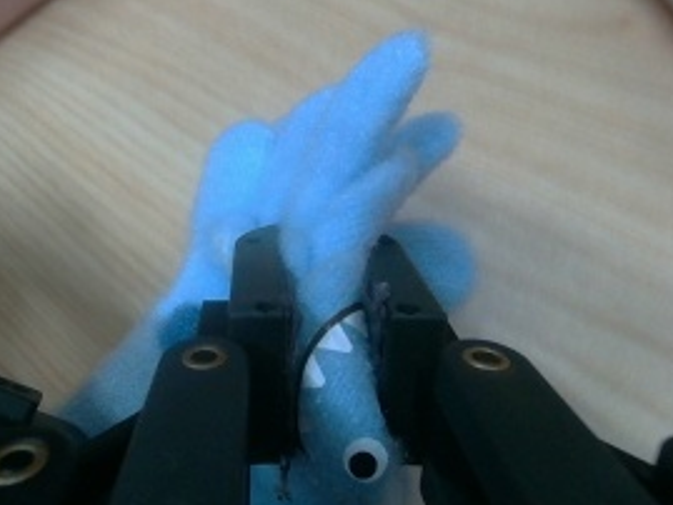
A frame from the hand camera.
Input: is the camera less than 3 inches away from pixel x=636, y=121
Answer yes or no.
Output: No.
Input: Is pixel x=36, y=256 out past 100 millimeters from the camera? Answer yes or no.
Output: Yes.
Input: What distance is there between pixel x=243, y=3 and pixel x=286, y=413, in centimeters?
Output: 19.8 centimeters.
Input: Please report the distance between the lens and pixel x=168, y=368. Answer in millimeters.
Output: 67 millimeters.
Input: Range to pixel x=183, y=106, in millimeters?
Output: 198 millimeters.
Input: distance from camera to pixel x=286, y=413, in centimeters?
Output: 7.6 centimeters.
